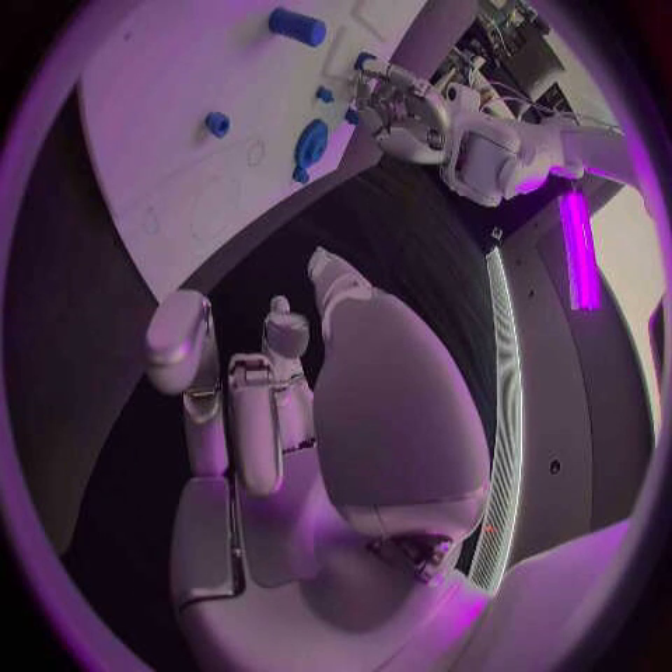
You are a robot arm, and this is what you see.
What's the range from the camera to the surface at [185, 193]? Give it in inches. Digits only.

4.5

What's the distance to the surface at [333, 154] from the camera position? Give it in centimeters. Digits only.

30.4

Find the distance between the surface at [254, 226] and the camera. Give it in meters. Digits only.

0.257

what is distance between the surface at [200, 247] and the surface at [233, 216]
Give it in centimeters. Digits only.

5.0

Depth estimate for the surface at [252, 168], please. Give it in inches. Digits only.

6.6

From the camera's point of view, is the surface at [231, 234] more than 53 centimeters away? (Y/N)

N

